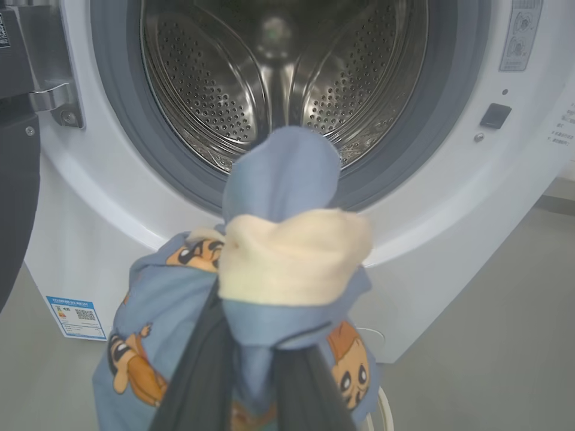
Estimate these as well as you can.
Operator: Is the spot at (562,219) located more distant from the camera compared to the drum @ (285,78)? Write 1 for yes and 0 for no.
Robot: 1
Operator: What's the distance from my viewpoint to the spot at (389,328) (centimeters)?
Robot: 47.5 cm.
Operator: Looking at this photo, is the spot at (338,21) farther from the camera than the spot at (456,322)? Write 1 for yes and 0 for no.
Robot: 0
Operator: Which is closer to the camera if you compare the spot at (20,154) and the spot at (300,32)?
Robot: The spot at (20,154).
Operator: Can you estimate how far the spot at (389,328) is from the drum @ (285,78) (centimeters)?
Robot: 46.0 cm.
Operator: What's the 3D distance the spot at (20,154) to the spot at (338,21) (centimeters)?
Robot: 49.6 cm.
